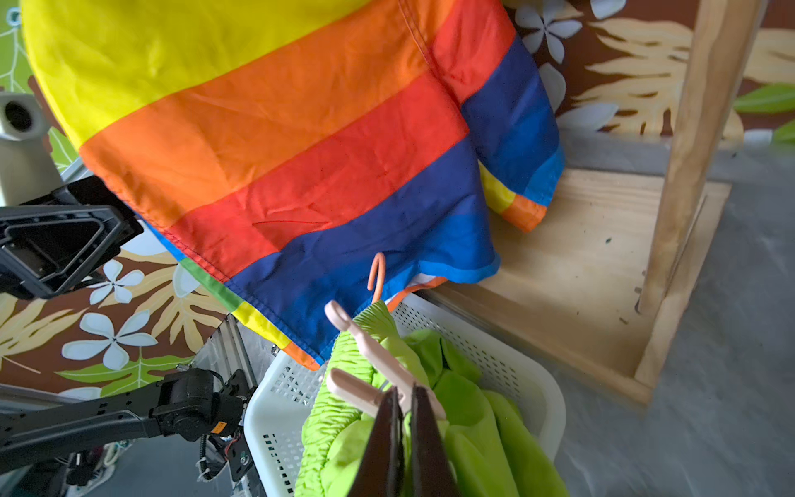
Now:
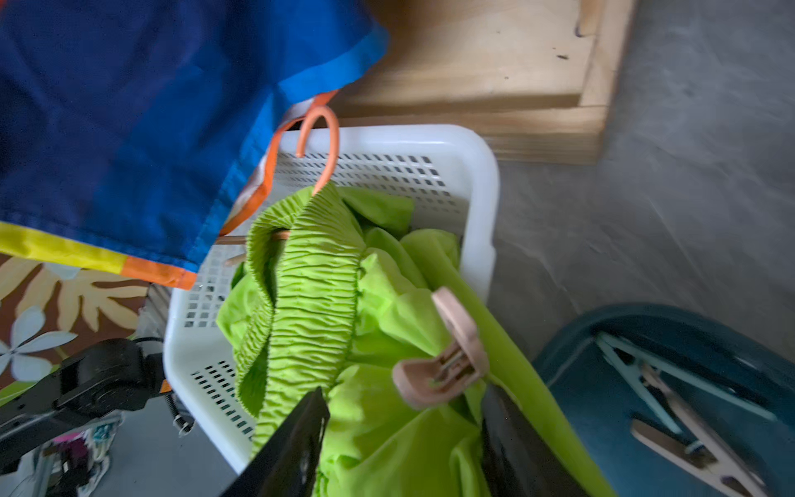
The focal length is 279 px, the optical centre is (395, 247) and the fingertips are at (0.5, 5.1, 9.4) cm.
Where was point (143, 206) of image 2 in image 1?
[313, 311]
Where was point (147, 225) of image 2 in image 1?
[309, 323]
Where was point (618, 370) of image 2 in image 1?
out of view
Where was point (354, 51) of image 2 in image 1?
[477, 271]
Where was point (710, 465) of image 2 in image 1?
out of view
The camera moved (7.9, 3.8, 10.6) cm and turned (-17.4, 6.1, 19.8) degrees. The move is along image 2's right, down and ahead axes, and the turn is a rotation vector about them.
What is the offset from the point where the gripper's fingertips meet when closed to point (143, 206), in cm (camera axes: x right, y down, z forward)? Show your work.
Same point in image 1: (313, 311)
Lens distortion: small
With the camera's turn undone = (313, 311) rotated by (17.4, -6.1, -19.8) degrees = (296, 256)
Shift in x = 296 - 143 = 153 px
Pixels from centre = 296 - 395 = -99 px
Depth = (focal length × move right - pixels from centre × move ahead) / shift = (279 × 7.9 - (-99) × 10.6) / 153 = (2204.1 - (-1049.4)) / 153 = 3253.5 / 153 = 21.3 cm
Right of the camera ≈ -19.4 cm
Down from the camera ≈ -2.9 cm
Offset = (right, down, depth) - fingertips = (-19.4, -2.9, 21.3) - (0.5, 5.1, 9.4) = (-19.9, -8.0, 11.9) cm
Between the fingers? no
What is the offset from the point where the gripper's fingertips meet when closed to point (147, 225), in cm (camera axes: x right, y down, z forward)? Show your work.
Same point in image 1: (309, 323)
Lens distortion: small
With the camera's turn undone = (309, 323) rotated by (17.4, -6.1, -19.8) degrees = (297, 268)
Shift in x = 297 - 147 = 150 px
Pixels from centre = 297 - 395 = -98 px
Depth = (focal length × move right - pixels from centre × move ahead) / shift = (279 × 7.9 - (-98) × 10.6) / 150 = (2204.1 - (-1038.8)) / 150 = 3242.9 / 150 = 21.6 cm
Right of the camera = (x - centre x) × depth / focal length = (147 - 395) × 21.6 / 279 = -19.2 cm
Down from the camera = (y - centre y) × depth / focal length = (225 - 247) × 21.6 / 279 = -1.7 cm
Offset = (right, down, depth) - fingertips = (-19.2, -1.7, 21.6) - (0.5, 5.1, 9.4) = (-19.7, -6.8, 12.2) cm
Between the fingers? no
